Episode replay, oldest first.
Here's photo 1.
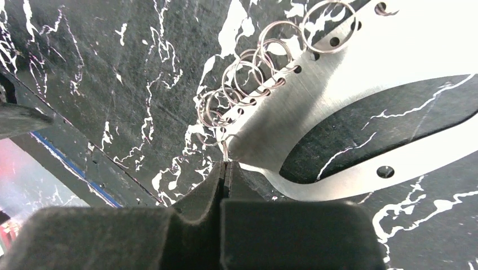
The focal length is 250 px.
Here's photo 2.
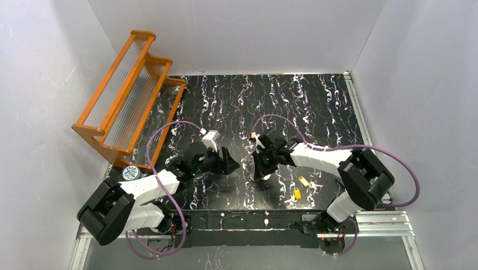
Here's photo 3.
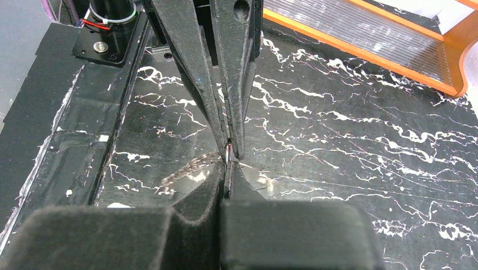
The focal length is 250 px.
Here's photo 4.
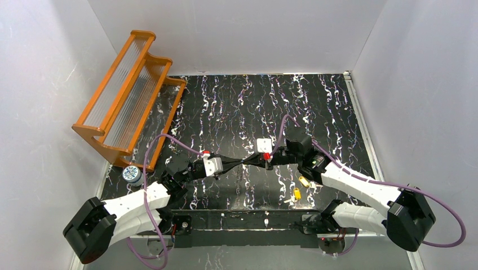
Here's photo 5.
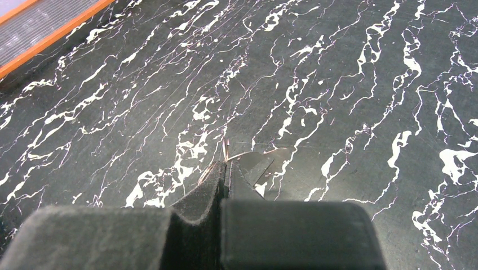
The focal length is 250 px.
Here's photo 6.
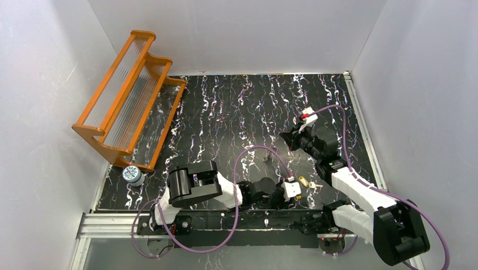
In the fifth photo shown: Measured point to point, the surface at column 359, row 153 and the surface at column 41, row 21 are 670 mm apart.
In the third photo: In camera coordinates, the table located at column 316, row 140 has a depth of 396 mm.
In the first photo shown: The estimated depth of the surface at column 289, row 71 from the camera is 125 mm.
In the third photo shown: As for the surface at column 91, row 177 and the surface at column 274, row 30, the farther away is the surface at column 274, row 30.
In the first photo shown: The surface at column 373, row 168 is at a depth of 130 mm.
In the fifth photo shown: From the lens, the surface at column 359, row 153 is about 282 mm away.
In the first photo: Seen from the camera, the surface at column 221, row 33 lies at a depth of 133 mm.
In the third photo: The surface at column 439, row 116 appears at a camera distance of 504 mm.
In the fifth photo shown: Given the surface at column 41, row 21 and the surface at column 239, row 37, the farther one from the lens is the surface at column 41, row 21.
